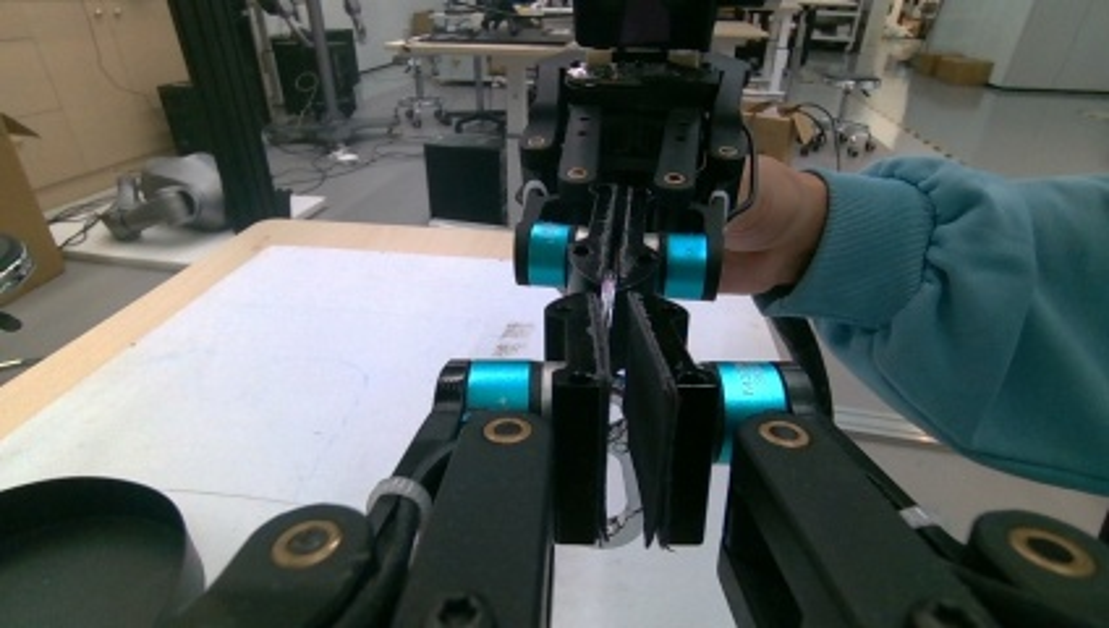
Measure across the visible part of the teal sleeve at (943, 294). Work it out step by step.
Real size ≈ 12.7 cm
Edges: (930, 431), (956, 165)
Apparent size = √((956 − 930)² + (431 − 165)²) = 267 px
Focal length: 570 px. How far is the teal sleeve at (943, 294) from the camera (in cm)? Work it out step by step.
Depth = focal length × real size / apparent size = 570 × 12.7 / 267 = 27.1 cm
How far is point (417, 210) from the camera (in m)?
2.465
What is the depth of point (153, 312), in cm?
51.6
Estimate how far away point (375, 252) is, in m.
0.593
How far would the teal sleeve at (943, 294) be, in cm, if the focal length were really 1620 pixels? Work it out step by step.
Depth = focal length × real size / apparent size = 1620 × 12.7 / 267 = 77.1 cm
